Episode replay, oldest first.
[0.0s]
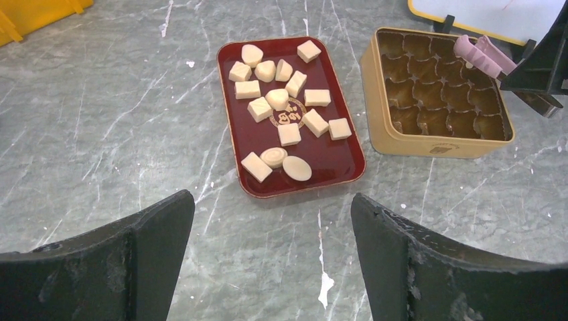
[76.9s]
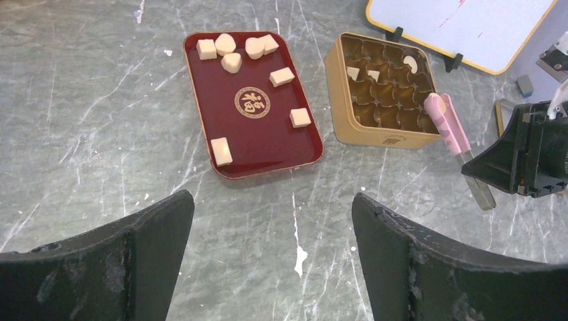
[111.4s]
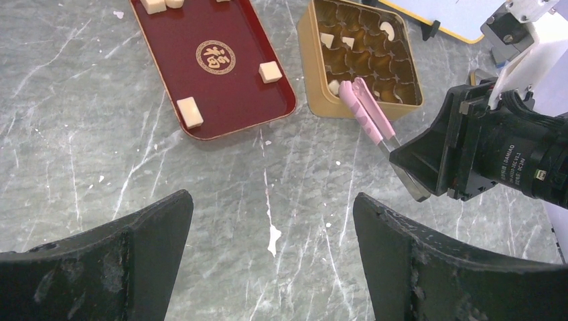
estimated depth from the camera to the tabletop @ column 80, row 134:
323 millimeters.
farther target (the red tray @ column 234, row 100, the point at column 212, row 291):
The red tray @ column 234, row 100.
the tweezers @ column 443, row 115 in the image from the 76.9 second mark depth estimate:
423 millimeters.
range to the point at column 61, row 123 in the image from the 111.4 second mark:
319 millimeters.
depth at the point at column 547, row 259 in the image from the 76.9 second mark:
520 millimeters.
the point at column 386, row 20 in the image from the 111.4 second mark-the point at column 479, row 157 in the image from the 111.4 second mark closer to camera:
The point at column 479, row 157 in the image from the 111.4 second mark.
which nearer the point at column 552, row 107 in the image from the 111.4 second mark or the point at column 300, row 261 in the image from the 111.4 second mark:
The point at column 300, row 261 in the image from the 111.4 second mark.
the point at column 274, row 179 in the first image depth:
373 millimeters.
